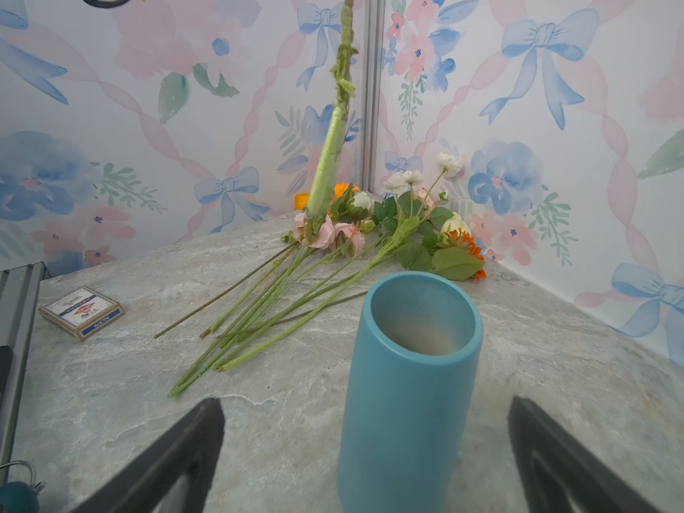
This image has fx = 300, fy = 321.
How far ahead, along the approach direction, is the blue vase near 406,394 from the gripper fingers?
approximately 50 mm

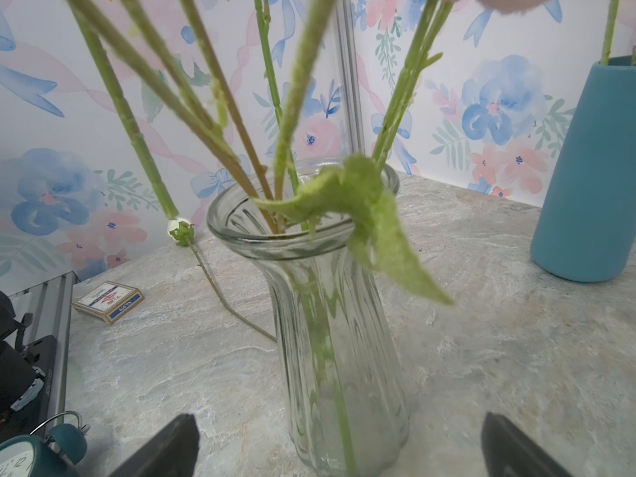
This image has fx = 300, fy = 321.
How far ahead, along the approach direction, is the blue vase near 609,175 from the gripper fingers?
approximately 241 mm

